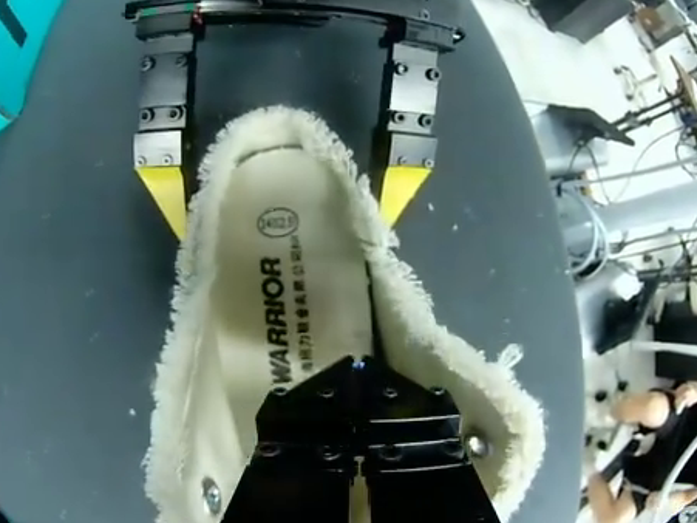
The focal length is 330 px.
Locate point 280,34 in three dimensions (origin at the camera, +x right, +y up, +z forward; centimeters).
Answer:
(-4.4, 14.0, 16.5)

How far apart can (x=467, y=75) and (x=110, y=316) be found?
26.8 cm

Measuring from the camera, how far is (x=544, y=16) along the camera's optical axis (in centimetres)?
128.2

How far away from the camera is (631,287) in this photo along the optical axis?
842mm

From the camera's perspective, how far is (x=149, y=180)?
103mm

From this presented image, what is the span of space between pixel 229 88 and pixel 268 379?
5.92 inches

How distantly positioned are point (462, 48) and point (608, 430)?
74.38 inches

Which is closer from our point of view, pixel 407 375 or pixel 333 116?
pixel 407 375

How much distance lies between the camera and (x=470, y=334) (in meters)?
0.174

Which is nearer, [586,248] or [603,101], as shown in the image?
[586,248]

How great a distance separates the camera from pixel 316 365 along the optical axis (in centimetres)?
12.4

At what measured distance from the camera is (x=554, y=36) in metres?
1.371

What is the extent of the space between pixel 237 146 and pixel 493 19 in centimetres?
183.8

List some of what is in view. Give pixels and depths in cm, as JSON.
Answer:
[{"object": "insole", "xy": [317, 280], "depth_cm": 12.6}]

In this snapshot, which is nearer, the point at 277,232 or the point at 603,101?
the point at 277,232

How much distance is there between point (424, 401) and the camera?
86mm

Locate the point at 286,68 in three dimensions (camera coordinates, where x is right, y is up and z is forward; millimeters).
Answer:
(-37, 111, 164)

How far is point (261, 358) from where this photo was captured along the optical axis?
12.4 cm
